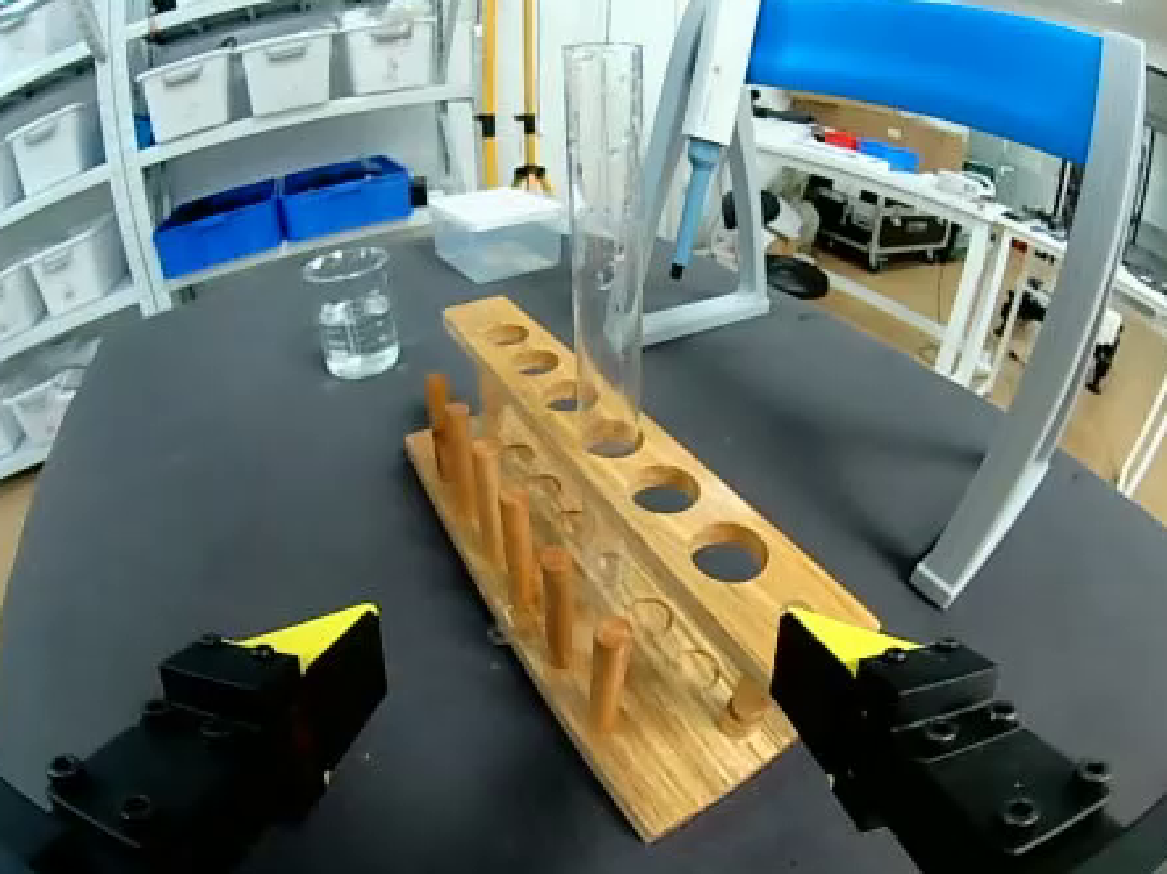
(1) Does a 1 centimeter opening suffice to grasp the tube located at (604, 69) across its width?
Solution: Nope
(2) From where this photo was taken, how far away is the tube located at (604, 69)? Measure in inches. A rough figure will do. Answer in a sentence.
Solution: The distance between the lens and the tube located at (604, 69) is 4 inches.
